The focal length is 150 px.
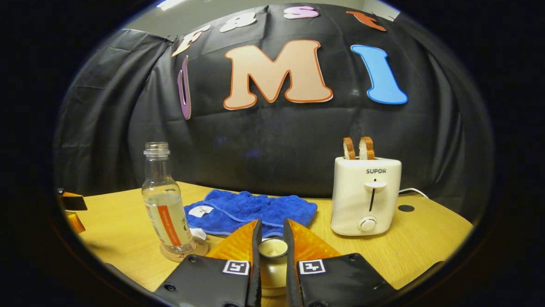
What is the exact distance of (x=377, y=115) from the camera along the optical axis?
1.197 feet

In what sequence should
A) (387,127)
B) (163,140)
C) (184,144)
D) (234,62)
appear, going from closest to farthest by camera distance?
(387,127) < (234,62) < (184,144) < (163,140)

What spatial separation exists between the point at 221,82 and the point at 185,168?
47.9 centimetres

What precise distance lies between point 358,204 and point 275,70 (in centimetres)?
49.3

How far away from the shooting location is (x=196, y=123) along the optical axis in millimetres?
554

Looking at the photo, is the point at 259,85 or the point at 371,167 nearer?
the point at 371,167

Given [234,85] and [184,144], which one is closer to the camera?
[234,85]

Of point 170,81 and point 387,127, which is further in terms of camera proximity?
point 170,81

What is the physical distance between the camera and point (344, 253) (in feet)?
0.564

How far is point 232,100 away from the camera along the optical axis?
474 millimetres

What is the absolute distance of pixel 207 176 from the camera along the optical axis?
0.591 m

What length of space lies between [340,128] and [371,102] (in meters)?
0.152

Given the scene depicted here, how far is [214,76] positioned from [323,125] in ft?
1.593

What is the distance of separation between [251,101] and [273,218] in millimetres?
404

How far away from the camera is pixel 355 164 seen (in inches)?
8.52

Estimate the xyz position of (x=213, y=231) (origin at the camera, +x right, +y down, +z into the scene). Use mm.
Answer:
(-124, 182, 245)

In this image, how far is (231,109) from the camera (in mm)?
483

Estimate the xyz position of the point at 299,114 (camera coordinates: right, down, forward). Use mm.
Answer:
(85, -139, 438)

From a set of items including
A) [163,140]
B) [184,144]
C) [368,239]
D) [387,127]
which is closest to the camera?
[368,239]

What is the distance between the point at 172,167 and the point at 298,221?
72.3cm

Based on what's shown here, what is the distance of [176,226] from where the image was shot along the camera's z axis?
0.153 meters

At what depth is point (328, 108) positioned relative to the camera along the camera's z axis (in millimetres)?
412

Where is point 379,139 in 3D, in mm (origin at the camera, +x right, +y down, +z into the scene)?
(337, -51, 371)
